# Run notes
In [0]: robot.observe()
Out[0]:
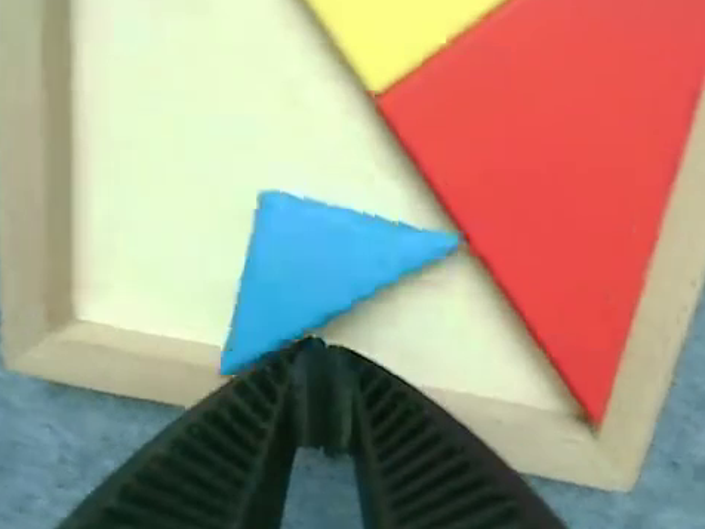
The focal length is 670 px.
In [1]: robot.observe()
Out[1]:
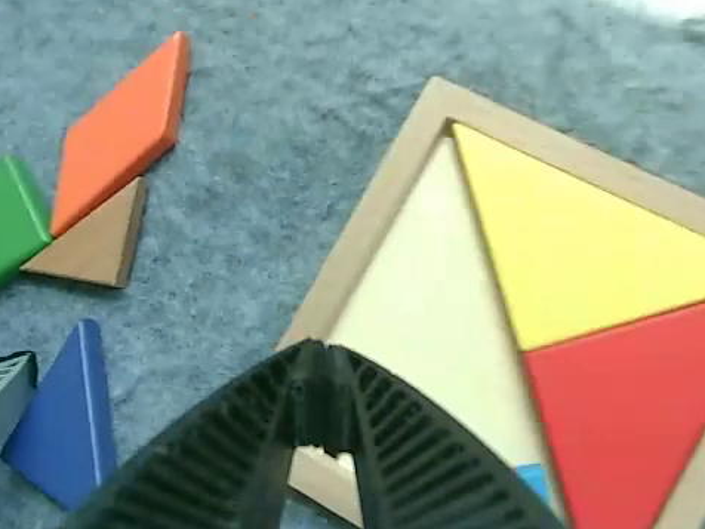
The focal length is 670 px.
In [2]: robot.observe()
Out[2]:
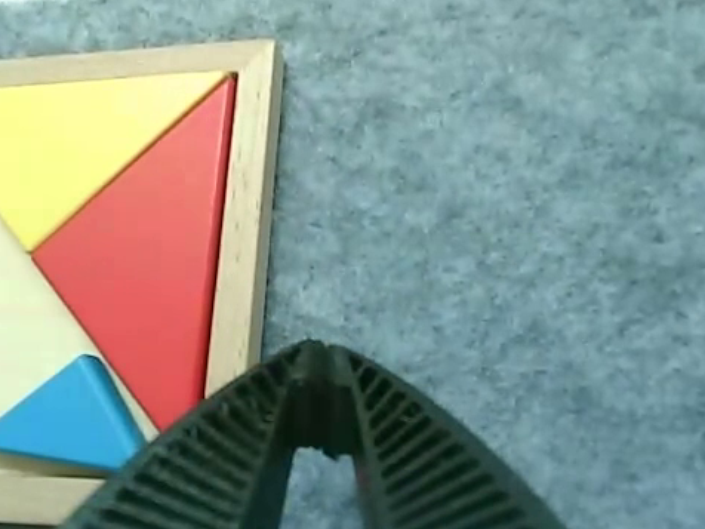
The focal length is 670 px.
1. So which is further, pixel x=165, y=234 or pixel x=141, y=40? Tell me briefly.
Pixel x=141, y=40 is farther.
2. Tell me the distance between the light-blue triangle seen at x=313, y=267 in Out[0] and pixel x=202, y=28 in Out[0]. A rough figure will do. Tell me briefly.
Estimated: 0.04 m.
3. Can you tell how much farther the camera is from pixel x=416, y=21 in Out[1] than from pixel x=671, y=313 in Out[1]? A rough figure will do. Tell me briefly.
Just about 0.03 m.
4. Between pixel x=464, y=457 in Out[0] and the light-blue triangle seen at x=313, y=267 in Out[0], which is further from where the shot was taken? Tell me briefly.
The farther one is the light-blue triangle seen at x=313, y=267 in Out[0].
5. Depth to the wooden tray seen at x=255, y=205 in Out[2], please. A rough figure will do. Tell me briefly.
0.16 m or so.
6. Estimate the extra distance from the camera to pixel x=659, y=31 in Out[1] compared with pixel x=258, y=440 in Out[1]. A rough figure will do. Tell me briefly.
by 0.09 m
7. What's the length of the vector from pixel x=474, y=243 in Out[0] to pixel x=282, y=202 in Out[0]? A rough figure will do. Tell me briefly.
Somewhere around 0.03 m.
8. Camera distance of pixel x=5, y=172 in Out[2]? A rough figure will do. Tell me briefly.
The depth is 0.18 m.
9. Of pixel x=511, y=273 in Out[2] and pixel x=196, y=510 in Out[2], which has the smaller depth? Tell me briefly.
Should be pixel x=196, y=510 in Out[2].
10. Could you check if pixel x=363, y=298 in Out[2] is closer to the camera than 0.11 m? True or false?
false
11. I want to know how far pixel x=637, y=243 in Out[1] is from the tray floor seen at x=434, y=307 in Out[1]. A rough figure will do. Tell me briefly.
Around 0.06 m, point to point.
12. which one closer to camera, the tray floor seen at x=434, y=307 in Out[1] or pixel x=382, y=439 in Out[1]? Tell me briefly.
Looks like pixel x=382, y=439 in Out[1].
